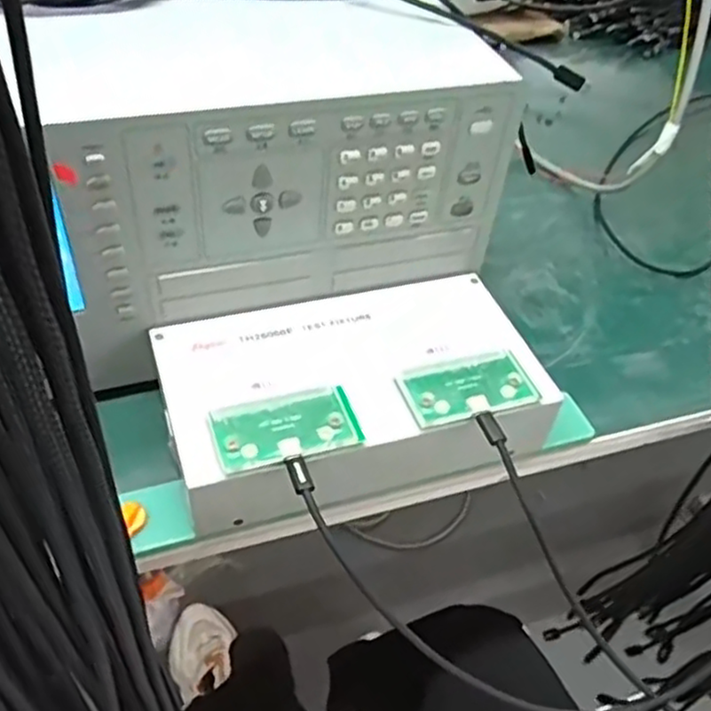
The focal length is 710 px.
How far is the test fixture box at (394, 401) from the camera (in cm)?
42.7
